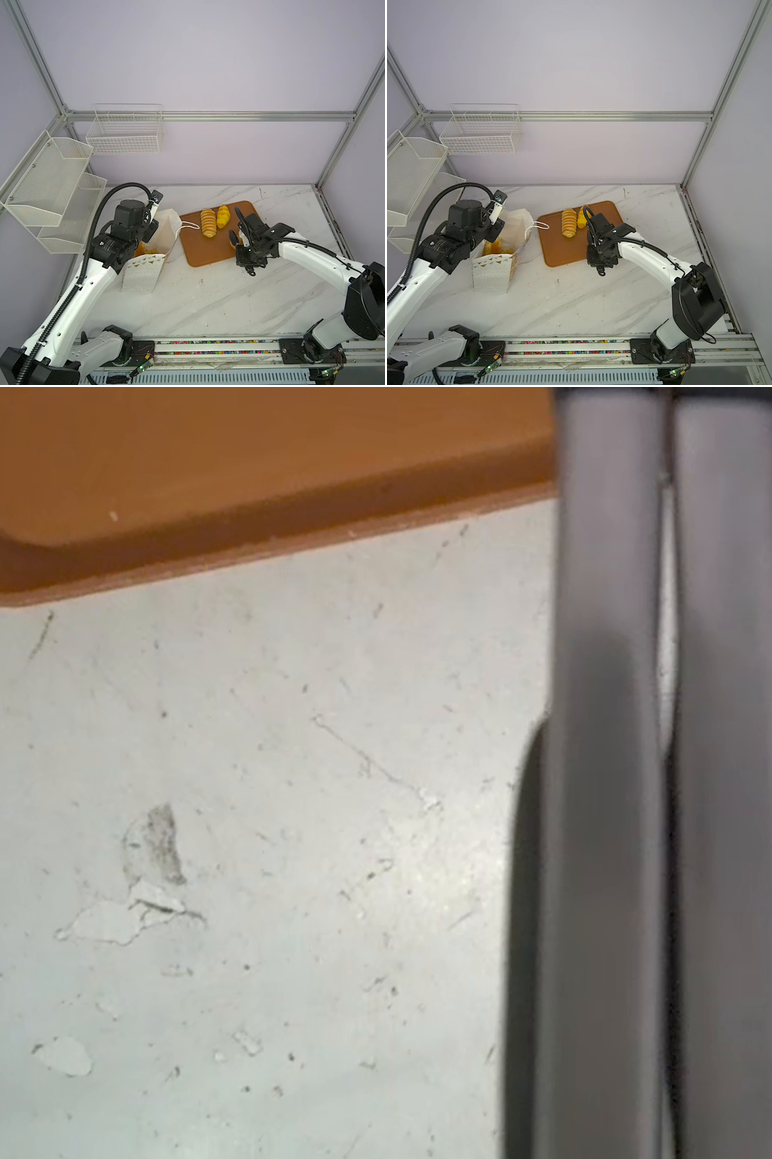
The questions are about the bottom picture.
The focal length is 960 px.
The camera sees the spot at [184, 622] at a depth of 22 cm.
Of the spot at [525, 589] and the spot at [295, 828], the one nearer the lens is the spot at [525, 589].
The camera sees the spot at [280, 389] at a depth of 19 cm.
